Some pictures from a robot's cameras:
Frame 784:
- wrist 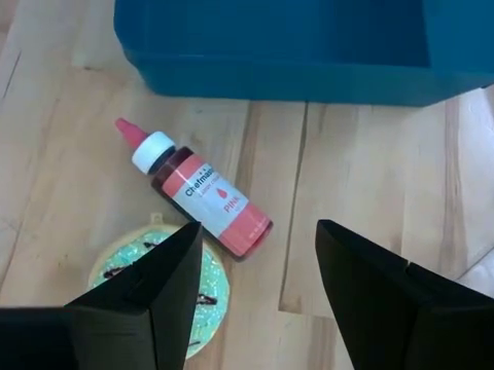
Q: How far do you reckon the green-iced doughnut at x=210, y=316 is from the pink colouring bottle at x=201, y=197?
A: 69 millimetres
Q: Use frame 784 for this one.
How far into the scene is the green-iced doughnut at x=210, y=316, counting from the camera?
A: 191 millimetres
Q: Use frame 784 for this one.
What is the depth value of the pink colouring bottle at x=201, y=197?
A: 197 millimetres
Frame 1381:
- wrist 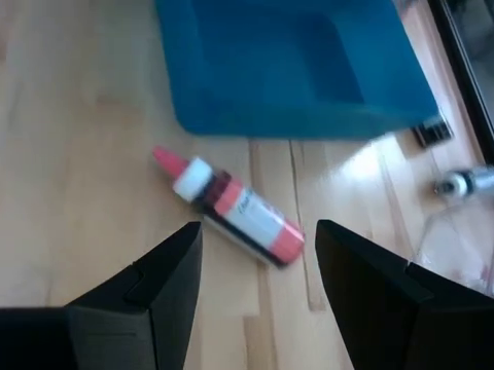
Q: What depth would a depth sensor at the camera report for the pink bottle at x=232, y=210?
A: 212 millimetres
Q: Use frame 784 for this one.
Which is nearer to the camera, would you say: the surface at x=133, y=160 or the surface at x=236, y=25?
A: the surface at x=133, y=160
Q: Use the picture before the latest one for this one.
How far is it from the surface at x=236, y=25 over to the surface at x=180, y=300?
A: 236 millimetres
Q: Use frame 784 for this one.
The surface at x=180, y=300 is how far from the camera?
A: 77 millimetres
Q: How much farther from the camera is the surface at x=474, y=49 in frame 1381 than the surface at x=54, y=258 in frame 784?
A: 2800 millimetres
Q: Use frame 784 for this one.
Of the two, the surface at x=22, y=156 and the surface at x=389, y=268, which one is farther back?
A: the surface at x=22, y=156
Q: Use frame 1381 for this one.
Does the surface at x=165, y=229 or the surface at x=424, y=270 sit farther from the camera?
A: the surface at x=165, y=229
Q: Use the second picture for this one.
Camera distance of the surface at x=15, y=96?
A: 198 millimetres
